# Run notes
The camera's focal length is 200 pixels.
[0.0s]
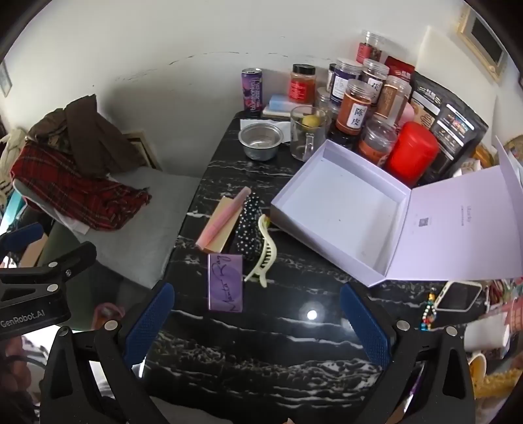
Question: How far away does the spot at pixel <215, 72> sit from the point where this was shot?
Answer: 46.6 centimeters

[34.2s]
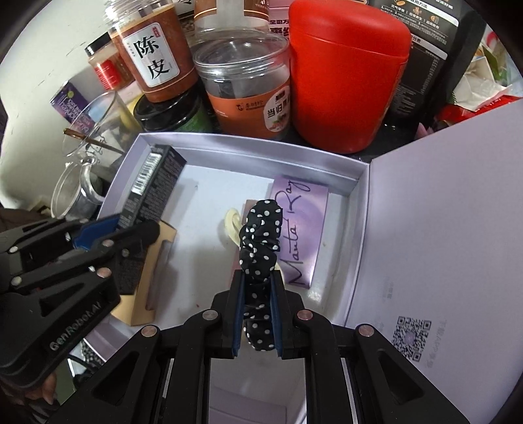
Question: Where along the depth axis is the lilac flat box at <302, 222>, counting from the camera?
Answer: 16.1 centimeters

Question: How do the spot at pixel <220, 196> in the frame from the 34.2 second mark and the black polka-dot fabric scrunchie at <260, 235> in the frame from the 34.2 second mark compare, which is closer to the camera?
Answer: The black polka-dot fabric scrunchie at <260, 235> in the frame from the 34.2 second mark

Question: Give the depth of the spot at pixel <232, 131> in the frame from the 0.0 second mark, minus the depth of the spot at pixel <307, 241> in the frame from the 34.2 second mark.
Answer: 35.1 centimeters

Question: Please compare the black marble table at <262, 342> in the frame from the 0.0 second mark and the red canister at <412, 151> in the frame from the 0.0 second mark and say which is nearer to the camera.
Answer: The black marble table

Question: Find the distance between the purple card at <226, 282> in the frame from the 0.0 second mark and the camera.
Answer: 28.5 centimeters

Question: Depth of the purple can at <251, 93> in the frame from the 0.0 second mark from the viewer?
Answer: 47.3 centimeters

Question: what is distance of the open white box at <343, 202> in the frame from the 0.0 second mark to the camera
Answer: 38.3 centimeters

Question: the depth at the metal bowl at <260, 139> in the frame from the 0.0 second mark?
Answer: 46.3 centimeters

